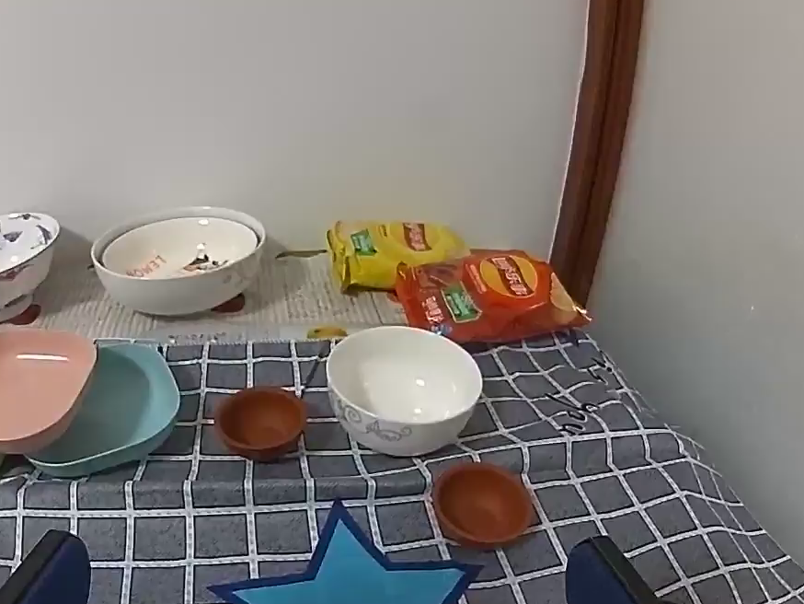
Question: distance from camera to the pink plate at 13,390?
[a] 16.7cm
[b] 43.7cm
[c] 27.0cm
Answer: [b]

Question: Can the hand, opened 20cm, get around the white bowl at 401,386?
[a] No
[b] Yes
Answer: [b]

Question: Depth of the white bowl at 401,386 from the viewer?
[a] 74.8cm
[b] 48.0cm
Answer: [b]

Question: In this picture, how far from the camera is the teal plate at 125,415?
[a] 492.3cm
[b] 46.6cm
[c] 102.2cm
[d] 224.3cm
Answer: [b]

